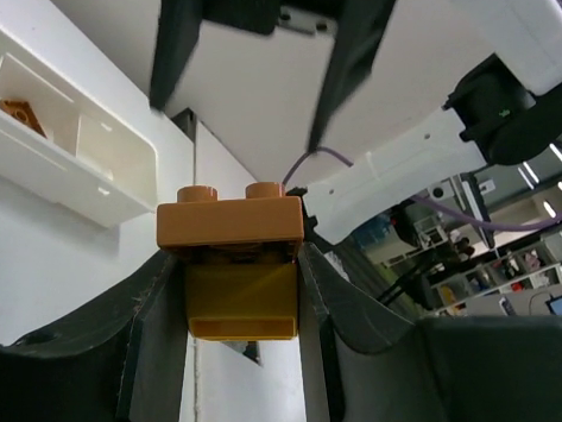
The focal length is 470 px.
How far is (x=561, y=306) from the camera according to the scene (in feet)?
8.853

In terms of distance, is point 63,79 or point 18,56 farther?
point 63,79

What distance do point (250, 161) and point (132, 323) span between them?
31.83 inches

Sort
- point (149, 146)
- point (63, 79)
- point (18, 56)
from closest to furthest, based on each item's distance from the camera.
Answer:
1. point (18, 56)
2. point (63, 79)
3. point (149, 146)

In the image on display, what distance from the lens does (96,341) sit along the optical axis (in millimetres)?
69

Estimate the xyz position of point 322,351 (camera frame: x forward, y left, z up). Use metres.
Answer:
(0.081, -0.007, -0.024)

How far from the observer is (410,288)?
11.994 ft

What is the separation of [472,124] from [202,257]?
42.5 cm

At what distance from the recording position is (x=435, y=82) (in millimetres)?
798

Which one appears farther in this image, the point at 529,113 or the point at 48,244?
the point at 529,113

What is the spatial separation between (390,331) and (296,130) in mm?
786

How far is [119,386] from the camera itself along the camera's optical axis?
7.3 centimetres

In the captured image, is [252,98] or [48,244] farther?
[252,98]

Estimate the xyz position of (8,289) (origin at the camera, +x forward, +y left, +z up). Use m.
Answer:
(0.342, 0.204, -0.059)

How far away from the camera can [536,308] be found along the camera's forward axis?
278.5 cm

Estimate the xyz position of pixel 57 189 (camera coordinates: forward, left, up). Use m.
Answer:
(0.407, 0.199, 0.019)

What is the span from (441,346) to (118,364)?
0.172 feet

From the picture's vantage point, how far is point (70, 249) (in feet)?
1.364

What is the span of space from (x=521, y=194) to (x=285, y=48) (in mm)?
5415

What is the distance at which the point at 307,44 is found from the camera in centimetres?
72.4

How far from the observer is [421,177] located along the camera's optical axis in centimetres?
49.9

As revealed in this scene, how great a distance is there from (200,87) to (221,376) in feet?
1.494

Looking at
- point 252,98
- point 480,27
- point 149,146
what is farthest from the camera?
point 252,98
